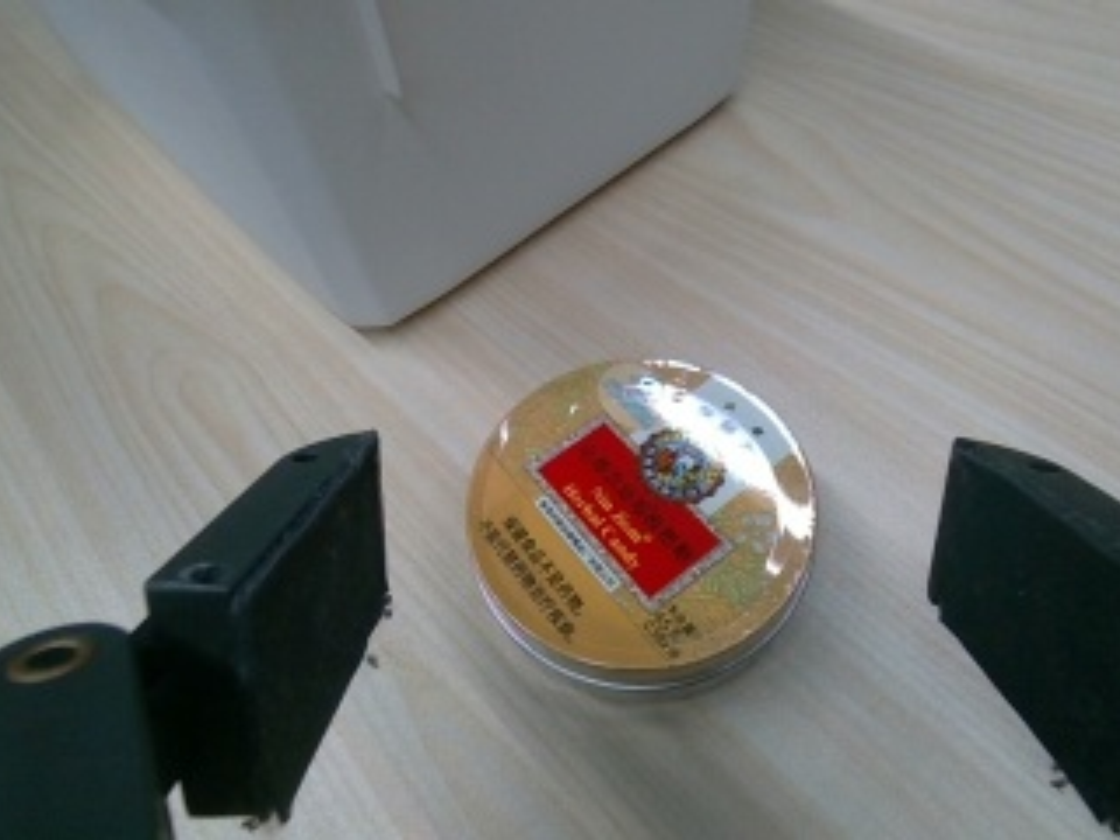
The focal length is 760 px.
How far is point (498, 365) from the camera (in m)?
0.205
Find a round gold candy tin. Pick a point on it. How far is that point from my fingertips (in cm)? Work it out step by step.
Where the fingertips would meet: at (643, 464), depth ≈ 11.2 cm
Round gold candy tin: at (642, 502), depth ≈ 15.3 cm
Forward = object depth - fingertip depth = 15.3 - 11.2 = 4.1 cm
Right of the fingertips ≈ 0.3 cm
Down from the fingertips ≈ 1.0 cm
Straight-line distance = √(forward² + right² + down²) = √(4.1² + 0.3² + 1.0²) = 4.2 cm
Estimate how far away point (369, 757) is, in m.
0.152
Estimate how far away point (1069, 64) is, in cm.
25.6
